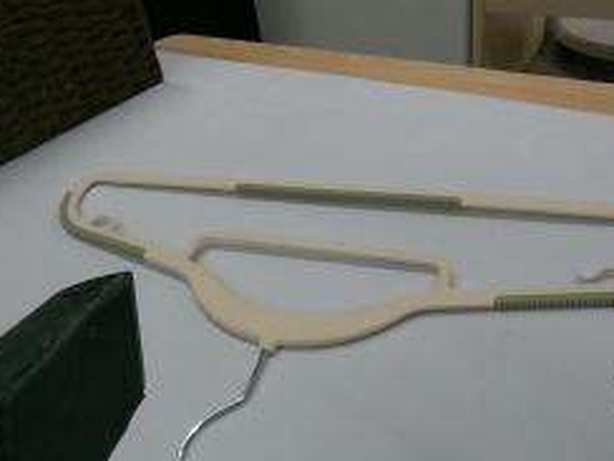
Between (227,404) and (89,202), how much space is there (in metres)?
0.22

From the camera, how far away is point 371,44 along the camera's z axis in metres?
1.66

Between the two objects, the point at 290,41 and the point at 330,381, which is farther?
the point at 290,41

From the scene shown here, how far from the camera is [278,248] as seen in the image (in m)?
0.32

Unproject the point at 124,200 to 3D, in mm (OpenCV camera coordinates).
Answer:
(-128, -21, 394)

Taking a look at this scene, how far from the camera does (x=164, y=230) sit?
35.6 centimetres

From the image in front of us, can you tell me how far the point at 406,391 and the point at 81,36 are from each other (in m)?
0.42

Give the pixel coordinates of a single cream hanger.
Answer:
(393, 265)

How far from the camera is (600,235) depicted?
284 millimetres

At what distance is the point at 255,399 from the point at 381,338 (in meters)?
0.06

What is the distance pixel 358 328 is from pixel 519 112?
0.774 feet

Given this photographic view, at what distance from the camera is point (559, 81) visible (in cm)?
46.9

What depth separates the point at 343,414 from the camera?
226 mm

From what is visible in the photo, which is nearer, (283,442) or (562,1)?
(283,442)

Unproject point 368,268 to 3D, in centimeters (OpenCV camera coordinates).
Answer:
(3.4, 2.1, 29.6)

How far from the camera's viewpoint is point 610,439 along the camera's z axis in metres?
0.20

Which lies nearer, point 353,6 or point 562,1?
point 562,1

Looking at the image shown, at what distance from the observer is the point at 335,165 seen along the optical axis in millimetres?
384
